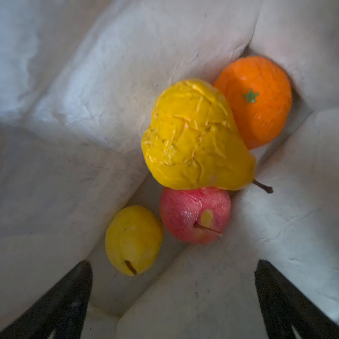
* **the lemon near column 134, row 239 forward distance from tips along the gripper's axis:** 5.8 centimetres
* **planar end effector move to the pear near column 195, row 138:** Right: 1.4 centimetres; up: 5.2 centimetres
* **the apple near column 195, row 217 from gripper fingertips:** 5.6 centimetres
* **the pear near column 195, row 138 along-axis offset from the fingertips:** 3.8 centimetres
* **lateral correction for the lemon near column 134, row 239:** Left
